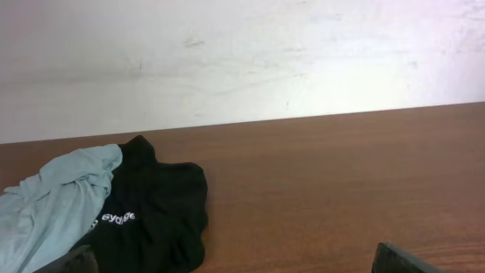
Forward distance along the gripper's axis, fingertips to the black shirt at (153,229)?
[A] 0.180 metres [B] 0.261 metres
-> [A] 0.180 metres
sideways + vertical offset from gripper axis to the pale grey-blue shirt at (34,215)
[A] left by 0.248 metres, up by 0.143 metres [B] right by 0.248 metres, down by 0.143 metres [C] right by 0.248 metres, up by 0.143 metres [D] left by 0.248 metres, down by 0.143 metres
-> [D] left by 0.248 metres, down by 0.143 metres
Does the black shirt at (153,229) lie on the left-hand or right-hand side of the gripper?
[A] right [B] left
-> [B] left
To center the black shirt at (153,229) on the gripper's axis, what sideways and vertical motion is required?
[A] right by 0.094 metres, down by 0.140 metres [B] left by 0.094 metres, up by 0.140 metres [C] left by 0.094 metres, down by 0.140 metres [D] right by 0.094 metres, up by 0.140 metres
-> [C] left by 0.094 metres, down by 0.140 metres
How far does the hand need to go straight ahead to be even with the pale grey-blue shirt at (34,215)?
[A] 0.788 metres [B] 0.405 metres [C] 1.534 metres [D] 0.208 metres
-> [D] 0.208 metres
